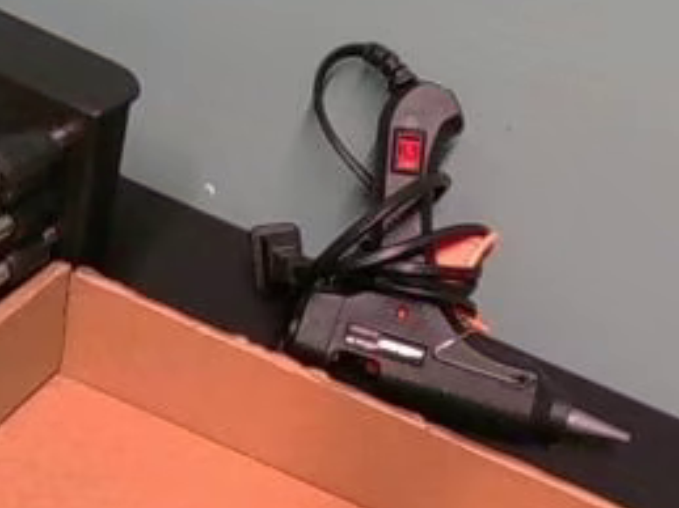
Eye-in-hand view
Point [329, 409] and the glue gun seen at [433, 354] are 6cm apart.
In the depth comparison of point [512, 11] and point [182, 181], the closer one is point [512, 11].
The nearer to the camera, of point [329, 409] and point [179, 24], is point [329, 409].
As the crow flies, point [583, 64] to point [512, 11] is 3cm.
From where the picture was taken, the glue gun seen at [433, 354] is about 35cm away.
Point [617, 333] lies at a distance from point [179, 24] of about 20cm.
